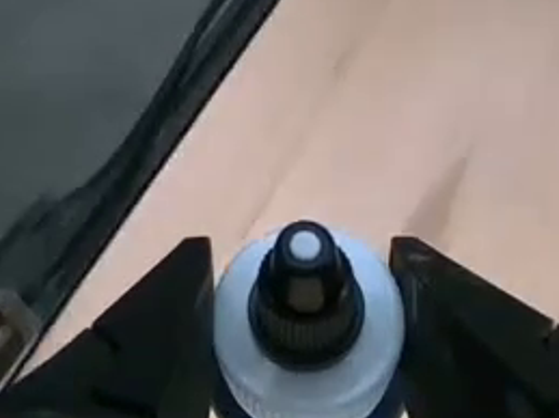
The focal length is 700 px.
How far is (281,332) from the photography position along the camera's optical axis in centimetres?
8.9

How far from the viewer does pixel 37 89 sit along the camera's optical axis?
4.303 ft

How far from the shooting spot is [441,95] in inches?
13.56

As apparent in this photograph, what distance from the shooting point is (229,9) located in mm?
369

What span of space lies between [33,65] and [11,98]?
8.4 centimetres

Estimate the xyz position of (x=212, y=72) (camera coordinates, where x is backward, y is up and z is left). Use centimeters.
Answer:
(-34.8, 7.0, 3.4)

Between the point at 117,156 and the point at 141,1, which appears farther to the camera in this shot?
the point at 141,1

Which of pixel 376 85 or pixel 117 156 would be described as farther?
pixel 376 85

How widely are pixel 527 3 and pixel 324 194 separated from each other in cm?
16.3

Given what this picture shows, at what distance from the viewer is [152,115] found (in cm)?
33.4

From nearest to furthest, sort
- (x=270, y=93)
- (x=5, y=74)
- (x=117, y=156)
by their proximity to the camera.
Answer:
(x=117, y=156) < (x=270, y=93) < (x=5, y=74)

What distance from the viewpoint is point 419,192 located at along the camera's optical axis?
0.32m

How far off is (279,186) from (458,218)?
0.08 meters

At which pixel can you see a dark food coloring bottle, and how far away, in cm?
(307,337), 8.8 cm

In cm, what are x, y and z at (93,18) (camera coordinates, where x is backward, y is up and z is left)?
(-139.7, 39.5, 38.4)

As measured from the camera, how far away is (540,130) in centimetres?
33.7

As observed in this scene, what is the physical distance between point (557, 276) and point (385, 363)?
9.19 inches

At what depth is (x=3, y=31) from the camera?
1.38 meters
